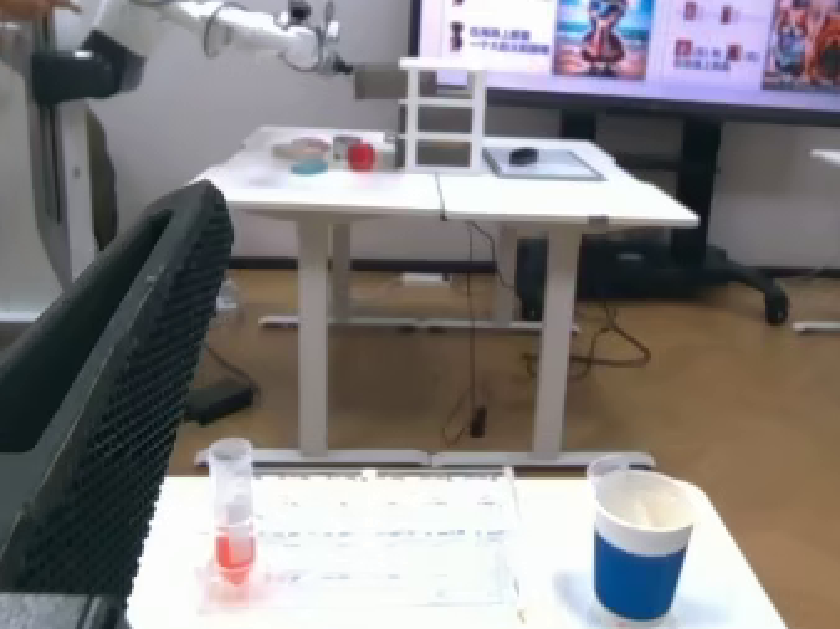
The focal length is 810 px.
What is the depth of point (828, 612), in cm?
163.8
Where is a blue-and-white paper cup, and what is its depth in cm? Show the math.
Position in the image: (644, 500)
Endpoints: (644, 471), (644, 620)
Size in the image = 620 − 471 = 149 px
Real size ≈ 10.5 cm
Depth = focal length × real size ÷ size in the image = 810 × 10.5 ÷ 149 = 57.1 cm
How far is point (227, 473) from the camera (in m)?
0.565
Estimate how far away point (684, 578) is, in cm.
64.6
